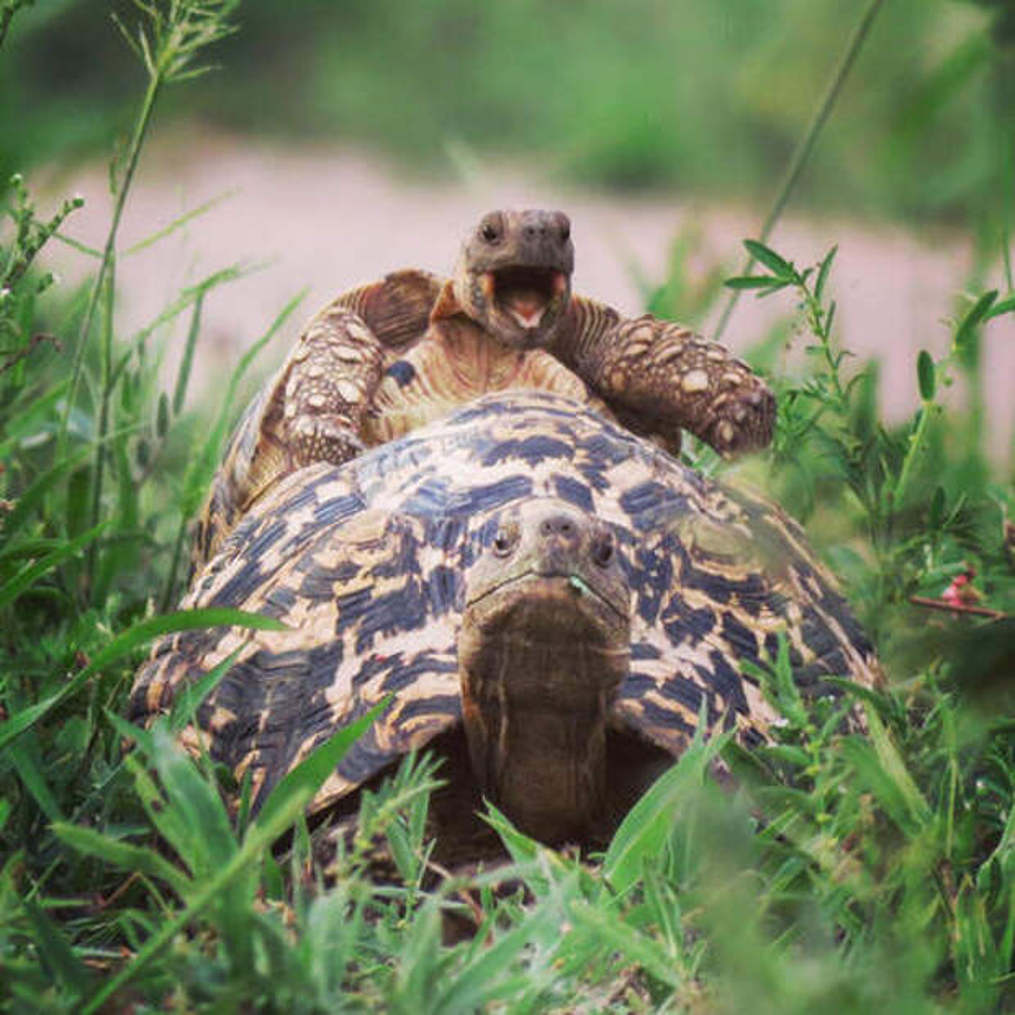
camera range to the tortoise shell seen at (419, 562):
37.9in
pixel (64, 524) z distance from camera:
45.8in
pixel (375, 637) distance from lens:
37.3in
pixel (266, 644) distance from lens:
38.0in
